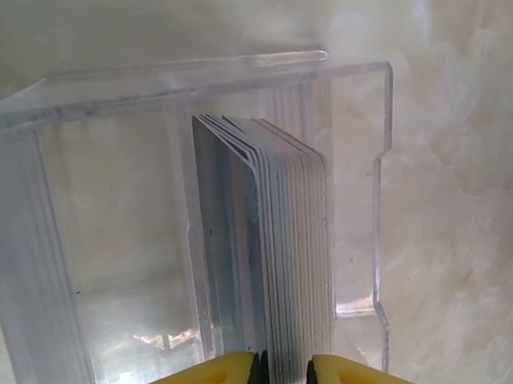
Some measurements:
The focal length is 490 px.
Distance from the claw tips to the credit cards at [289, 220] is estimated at 3 centimeters.
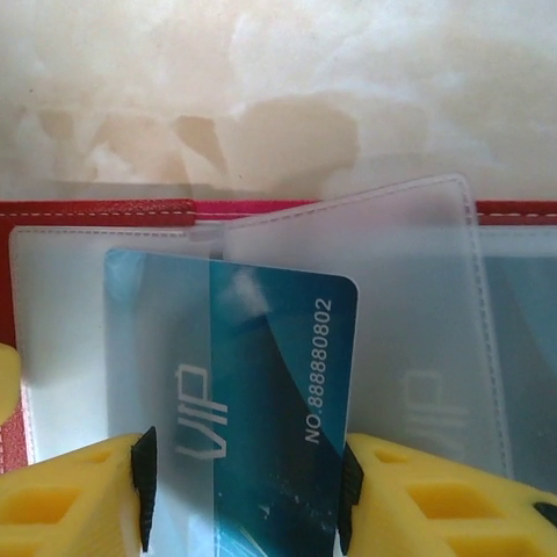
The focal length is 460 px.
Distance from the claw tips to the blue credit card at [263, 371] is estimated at 2 centimeters.
